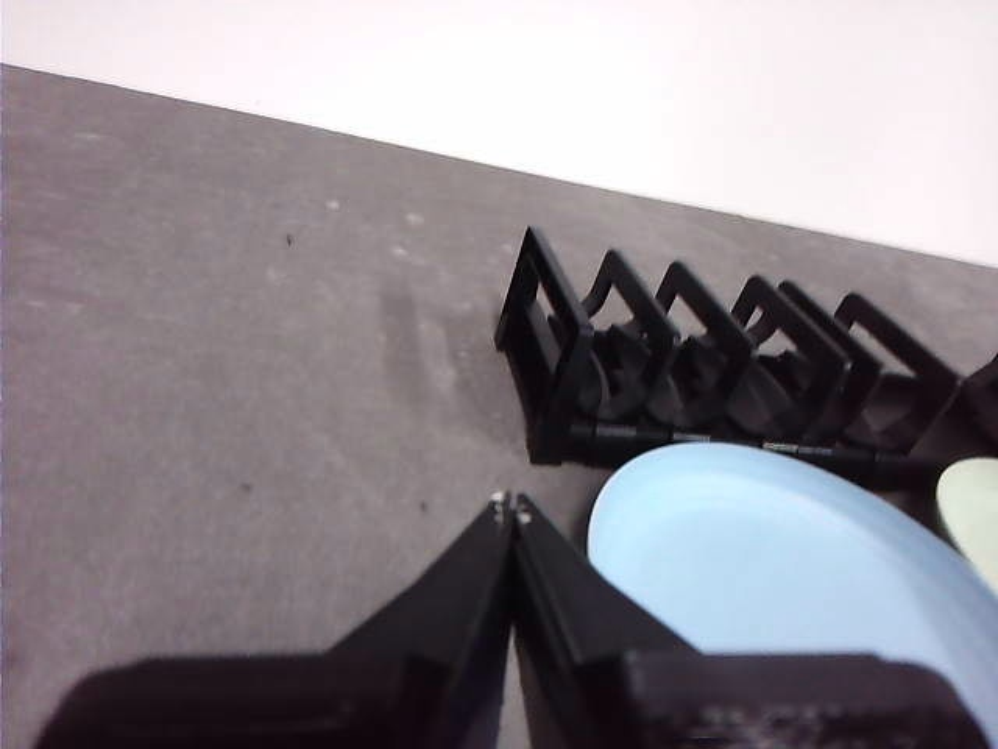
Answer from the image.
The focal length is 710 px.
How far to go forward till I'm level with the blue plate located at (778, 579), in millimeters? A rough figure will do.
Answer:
163mm
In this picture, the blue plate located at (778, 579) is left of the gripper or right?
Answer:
right
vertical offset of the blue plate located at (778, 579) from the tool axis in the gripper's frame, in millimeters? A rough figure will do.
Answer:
down: 134mm
